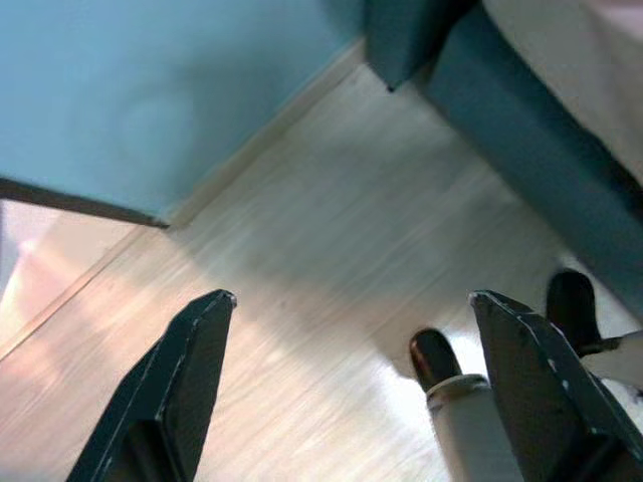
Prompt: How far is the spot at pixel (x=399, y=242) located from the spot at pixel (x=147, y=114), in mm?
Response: 402 millimetres

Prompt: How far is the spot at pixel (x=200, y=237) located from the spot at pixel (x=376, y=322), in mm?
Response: 320 millimetres

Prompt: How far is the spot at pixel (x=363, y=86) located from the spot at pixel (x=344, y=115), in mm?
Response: 61 millimetres

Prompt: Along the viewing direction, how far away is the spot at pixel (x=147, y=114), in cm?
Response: 43.4 centimetres

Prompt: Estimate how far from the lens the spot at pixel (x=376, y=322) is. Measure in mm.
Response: 644 millimetres

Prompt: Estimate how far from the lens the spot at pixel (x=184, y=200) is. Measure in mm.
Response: 669 millimetres

